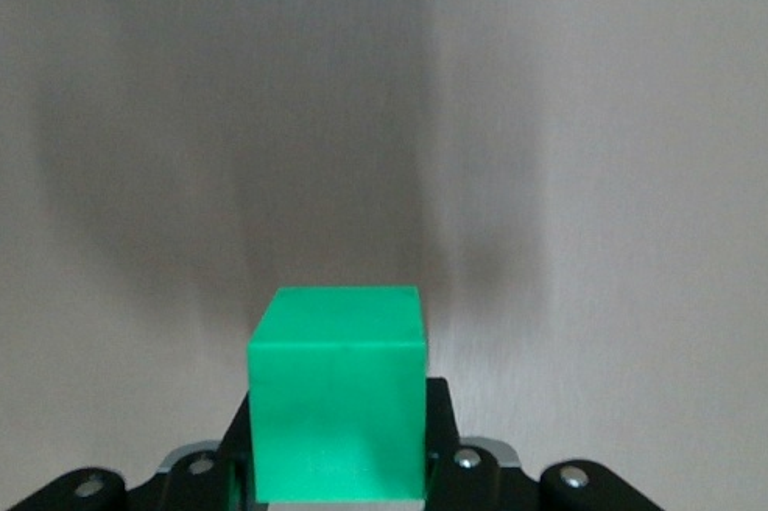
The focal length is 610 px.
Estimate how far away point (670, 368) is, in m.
0.18
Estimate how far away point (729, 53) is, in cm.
16.8
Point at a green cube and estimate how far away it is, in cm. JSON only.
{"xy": [334, 352], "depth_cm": 11.7}
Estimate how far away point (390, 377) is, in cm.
11.7
